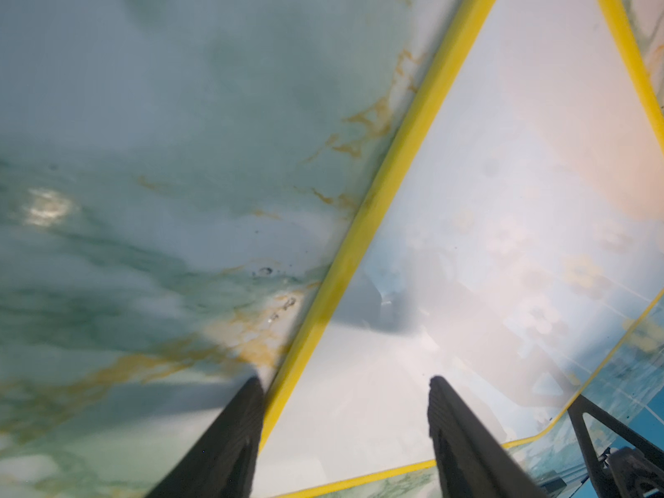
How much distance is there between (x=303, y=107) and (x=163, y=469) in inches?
4.60

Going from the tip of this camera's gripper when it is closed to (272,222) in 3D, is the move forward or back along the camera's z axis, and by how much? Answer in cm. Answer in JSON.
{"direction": "back", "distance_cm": 2.4}

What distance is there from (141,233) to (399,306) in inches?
3.30

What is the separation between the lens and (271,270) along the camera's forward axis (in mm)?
80

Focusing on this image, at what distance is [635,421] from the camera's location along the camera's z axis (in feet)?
1.78

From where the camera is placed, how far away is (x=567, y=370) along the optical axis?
0.741 ft

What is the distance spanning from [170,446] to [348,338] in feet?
0.22

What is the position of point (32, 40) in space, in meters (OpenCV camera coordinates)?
(-0.048, -0.031, 0.045)

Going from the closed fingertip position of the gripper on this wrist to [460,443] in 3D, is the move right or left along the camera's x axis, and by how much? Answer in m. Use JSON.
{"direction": "right", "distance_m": 0.029}

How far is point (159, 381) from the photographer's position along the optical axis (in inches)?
3.26

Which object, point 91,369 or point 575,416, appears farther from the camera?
point 575,416

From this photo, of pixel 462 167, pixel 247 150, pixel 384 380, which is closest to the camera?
pixel 247 150

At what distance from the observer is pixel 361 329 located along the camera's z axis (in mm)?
104

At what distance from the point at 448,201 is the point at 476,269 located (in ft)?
0.12

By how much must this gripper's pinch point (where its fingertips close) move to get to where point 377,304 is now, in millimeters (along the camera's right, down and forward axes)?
(13, -27, 3)

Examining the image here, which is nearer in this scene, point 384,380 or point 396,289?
point 396,289

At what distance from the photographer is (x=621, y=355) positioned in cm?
28.5

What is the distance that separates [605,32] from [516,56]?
3.8 centimetres

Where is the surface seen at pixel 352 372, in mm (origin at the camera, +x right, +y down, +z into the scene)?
(9, 46, 113)

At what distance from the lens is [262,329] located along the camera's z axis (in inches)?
3.48

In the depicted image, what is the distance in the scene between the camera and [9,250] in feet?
0.18

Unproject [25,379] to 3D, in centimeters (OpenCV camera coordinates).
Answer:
(-7.1, 2.8, 6.9)

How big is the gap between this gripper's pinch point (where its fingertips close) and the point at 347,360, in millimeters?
13

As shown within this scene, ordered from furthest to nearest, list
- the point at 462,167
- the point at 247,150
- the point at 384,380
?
the point at 384,380 → the point at 462,167 → the point at 247,150

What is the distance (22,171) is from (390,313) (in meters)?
0.10

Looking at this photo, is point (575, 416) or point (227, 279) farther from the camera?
point (575, 416)

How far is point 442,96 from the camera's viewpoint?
0.07 meters
